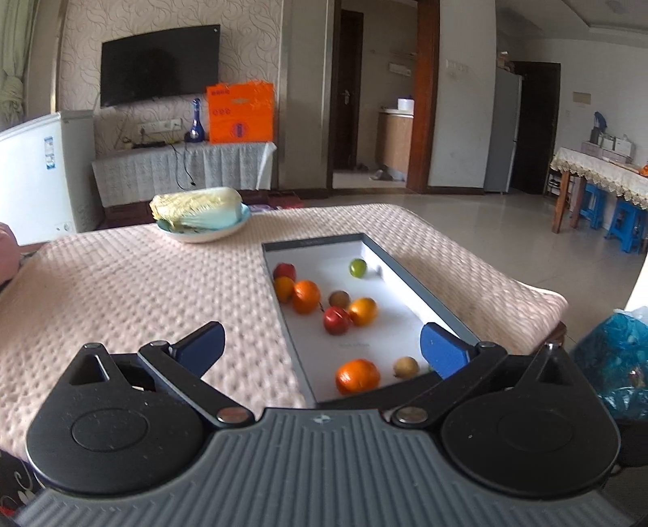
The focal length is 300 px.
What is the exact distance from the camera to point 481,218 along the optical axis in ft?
7.595

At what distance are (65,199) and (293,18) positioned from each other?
1.988m

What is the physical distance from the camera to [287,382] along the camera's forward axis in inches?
10.71

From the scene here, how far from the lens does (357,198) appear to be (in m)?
2.588

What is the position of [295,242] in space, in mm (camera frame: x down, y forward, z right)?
(-18, 470, -42)

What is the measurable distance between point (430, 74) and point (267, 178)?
1766mm

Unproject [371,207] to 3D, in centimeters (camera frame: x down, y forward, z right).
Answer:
(-11.9, 76.7, 12.6)

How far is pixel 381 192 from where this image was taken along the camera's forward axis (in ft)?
9.045

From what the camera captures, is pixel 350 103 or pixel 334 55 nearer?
pixel 334 55

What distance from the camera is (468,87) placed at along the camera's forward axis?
236.9 cm

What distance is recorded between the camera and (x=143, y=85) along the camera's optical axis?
160.3 cm

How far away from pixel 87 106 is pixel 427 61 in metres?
2.859

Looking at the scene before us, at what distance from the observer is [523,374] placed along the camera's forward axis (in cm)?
6.6

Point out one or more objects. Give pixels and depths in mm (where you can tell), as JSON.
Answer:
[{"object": "dark box", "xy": [427, 295], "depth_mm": 342}, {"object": "pink cloth", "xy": [121, 292], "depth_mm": 382}, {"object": "red apple", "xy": [335, 320], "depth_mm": 320}, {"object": "green fruit", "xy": [357, 267], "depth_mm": 437}, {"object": "Chinese cabbage", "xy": [199, 211], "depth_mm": 550}, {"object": "blue bag", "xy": [615, 357]}]

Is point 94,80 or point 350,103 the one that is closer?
point 94,80

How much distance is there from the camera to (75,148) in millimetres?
1310

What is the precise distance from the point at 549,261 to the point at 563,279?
24.6cm

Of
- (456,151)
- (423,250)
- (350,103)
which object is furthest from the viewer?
(350,103)
